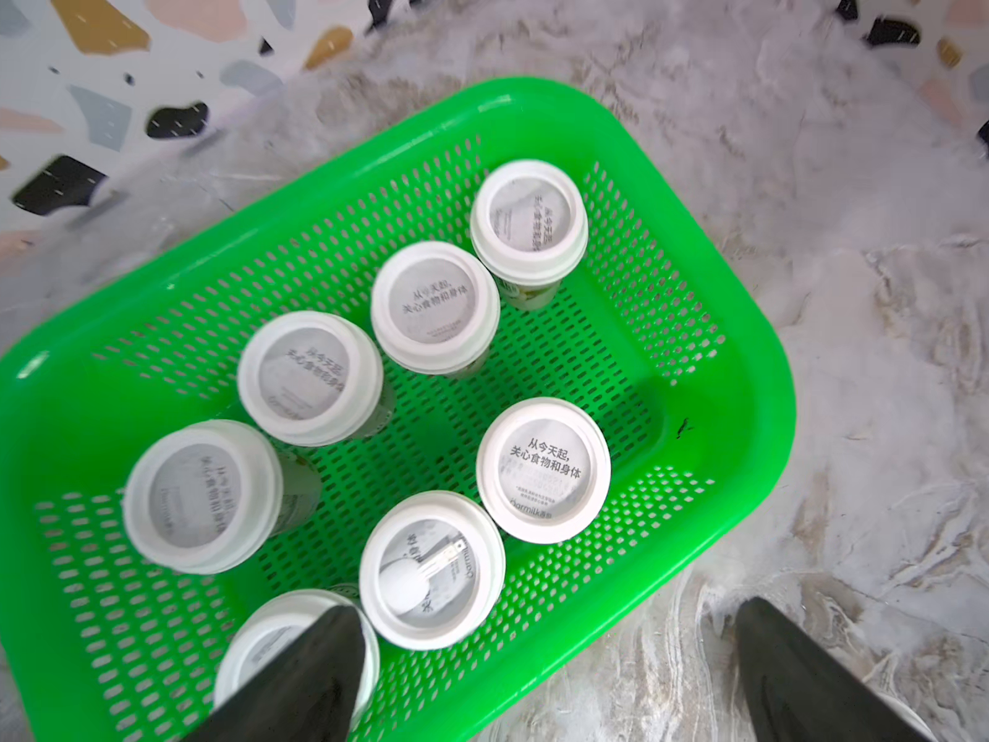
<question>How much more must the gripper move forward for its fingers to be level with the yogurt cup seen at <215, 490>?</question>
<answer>10.0 cm along the approach axis.</answer>
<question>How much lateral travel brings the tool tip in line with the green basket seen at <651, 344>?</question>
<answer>Maybe 6.9 cm to the right.</answer>
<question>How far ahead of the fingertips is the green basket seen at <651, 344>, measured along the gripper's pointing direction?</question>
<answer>Around 19.7 cm forward.</answer>
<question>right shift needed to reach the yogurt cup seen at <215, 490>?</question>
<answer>No</answer>
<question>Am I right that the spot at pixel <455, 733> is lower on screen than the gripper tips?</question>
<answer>Yes.</answer>
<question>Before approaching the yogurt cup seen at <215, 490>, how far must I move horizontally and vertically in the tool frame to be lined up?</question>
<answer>Move the gripper 16.5 cm to the left and 5.0 cm down.</answer>
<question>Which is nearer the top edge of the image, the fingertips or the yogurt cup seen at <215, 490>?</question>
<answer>The yogurt cup seen at <215, 490> is closer to the top edge than the fingertips.</answer>
